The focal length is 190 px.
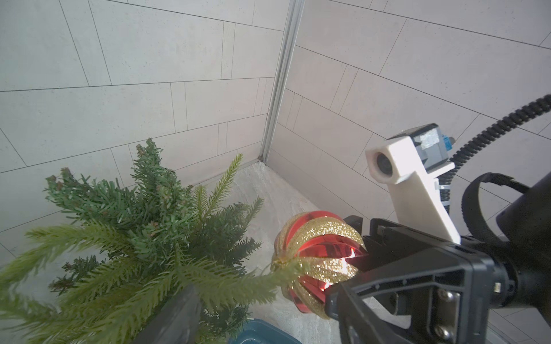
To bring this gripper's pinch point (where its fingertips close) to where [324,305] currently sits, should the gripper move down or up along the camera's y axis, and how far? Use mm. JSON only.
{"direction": "down", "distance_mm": 30}

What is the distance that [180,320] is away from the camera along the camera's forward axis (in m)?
0.077

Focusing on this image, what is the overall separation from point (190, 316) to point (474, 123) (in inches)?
26.30

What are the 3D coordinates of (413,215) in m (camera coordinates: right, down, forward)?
(0.125, 0.028, 0.164)

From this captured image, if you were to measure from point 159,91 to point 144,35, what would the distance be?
0.339ft

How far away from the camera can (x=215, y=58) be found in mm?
531

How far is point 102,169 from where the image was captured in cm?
46.8

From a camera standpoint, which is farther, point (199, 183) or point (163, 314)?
point (199, 183)

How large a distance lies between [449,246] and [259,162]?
0.755 metres

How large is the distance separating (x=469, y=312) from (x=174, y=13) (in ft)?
1.988

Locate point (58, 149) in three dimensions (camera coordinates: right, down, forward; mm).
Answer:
(-430, -61, 393)

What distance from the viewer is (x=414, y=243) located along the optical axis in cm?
14.4

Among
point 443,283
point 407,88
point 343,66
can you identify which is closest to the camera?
point 443,283

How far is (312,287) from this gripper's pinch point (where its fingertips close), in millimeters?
54

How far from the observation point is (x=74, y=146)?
1.340 ft

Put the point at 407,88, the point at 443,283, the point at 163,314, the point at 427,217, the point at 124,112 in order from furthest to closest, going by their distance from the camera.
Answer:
the point at 407,88 → the point at 124,112 → the point at 427,217 → the point at 443,283 → the point at 163,314

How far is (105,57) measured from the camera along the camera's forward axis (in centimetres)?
36.5

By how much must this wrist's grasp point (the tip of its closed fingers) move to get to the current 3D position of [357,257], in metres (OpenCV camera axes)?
(0.063, 0.001, 0.041)

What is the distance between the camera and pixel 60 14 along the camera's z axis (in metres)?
0.304

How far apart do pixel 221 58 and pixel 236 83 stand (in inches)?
3.46

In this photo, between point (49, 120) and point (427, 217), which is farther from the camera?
point (49, 120)

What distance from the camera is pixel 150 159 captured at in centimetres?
18.3

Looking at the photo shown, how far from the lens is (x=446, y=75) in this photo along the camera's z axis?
1.508ft

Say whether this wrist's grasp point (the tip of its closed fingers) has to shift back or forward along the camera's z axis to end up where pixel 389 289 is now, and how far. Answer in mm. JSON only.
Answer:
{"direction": "forward", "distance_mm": 27}

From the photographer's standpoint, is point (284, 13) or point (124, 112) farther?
point (284, 13)

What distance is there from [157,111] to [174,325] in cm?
52.5

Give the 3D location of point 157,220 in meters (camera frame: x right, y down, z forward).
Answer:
(-0.099, 0.033, 0.172)
